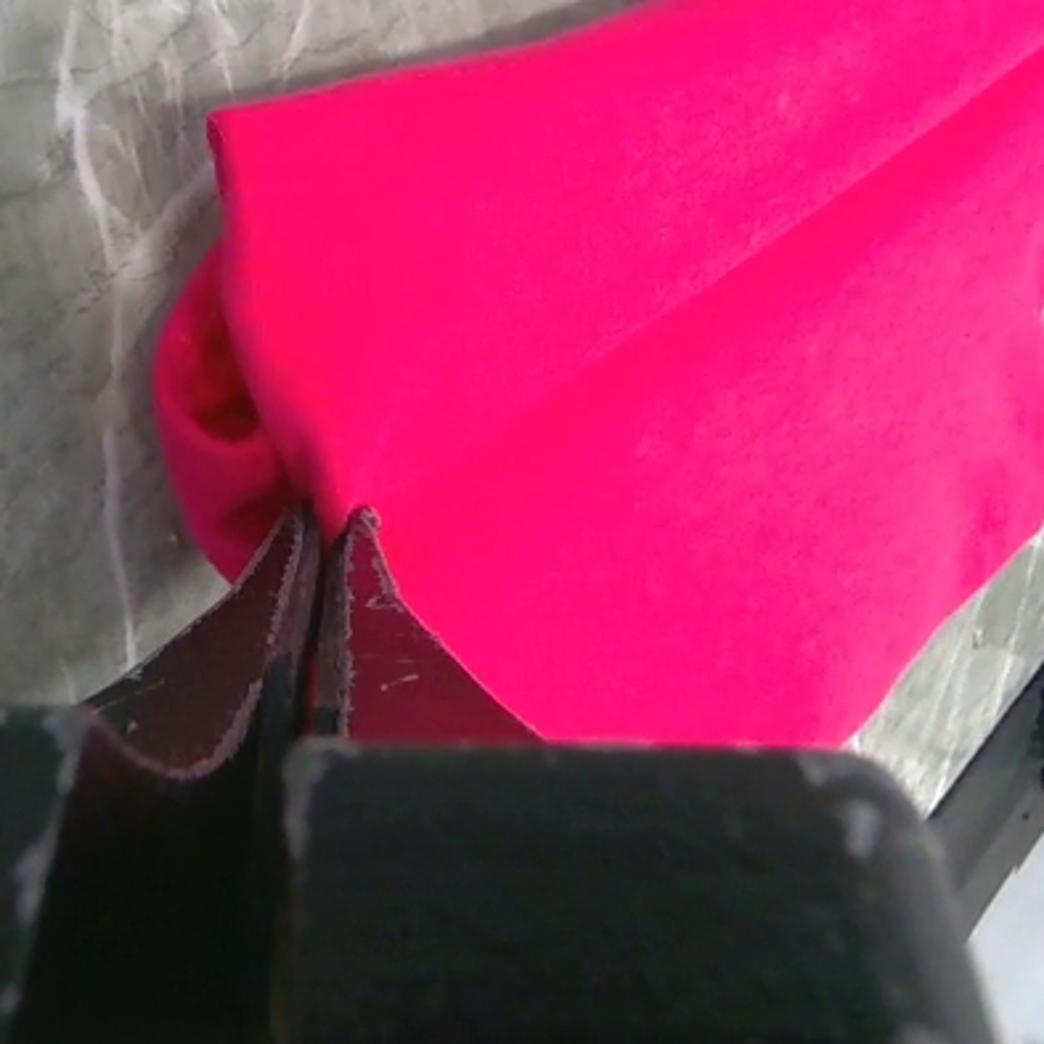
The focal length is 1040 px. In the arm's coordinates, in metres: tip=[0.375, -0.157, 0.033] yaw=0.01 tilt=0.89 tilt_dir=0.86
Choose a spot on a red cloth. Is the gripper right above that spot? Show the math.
Red cloth: at (650, 303)
Spot straight below the gripper: (247, 496)
Offset right in the image ≈ 0.057 m
Offset up in the image ≈ 0.030 m
Image right, in the arm's axes = (cos(yaw), sin(yaw)) = (cos(0.01), sin(0.01)) = (1.000, 0.010)
Image up, in the arm's axes = (-sin(yaw), cos(yaw)) = (-0.010, 1.000)
Move = offset right × image right + offset up × image up = 0.057 × (1.000, 0.010) + 0.030 × (-0.010, 1.000) = (0.057, 0.031) m
Goal = tip + move = (0.375, -0.157) + (0.057, 0.031) = (0.432, -0.126) m
Distance to move = √(0.057² + 0.031²) = 0.065 m
Lined up (within 0.02 m)? 0.065 ≥ 0.02, so no
